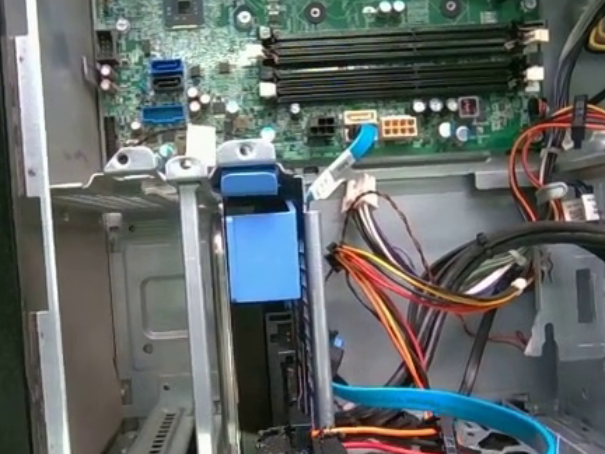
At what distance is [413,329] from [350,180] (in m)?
0.095

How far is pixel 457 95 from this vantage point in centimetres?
32.0

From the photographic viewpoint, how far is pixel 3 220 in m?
0.147

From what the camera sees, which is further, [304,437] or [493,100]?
[493,100]

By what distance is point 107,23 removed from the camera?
0.305 meters

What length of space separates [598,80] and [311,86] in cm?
17.1

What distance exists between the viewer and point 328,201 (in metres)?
0.326

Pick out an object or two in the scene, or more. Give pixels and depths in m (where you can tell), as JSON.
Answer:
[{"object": "disk", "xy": [265, 251], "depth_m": 0.170}, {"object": "thin blue cable", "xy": [447, 404]}]

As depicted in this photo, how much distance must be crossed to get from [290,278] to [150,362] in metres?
0.185

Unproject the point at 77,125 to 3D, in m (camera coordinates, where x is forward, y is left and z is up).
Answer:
(0.266, 0.110, 0.050)

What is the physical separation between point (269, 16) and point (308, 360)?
0.211 meters

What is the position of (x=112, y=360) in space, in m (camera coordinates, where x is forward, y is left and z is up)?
(0.303, 0.107, -0.076)

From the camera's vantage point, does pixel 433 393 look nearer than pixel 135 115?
Yes

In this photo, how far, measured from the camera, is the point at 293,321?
6.89 inches

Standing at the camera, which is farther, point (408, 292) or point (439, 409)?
point (408, 292)

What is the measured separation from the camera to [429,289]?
26.1 cm

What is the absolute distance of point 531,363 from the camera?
0.338m

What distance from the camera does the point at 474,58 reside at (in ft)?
1.053
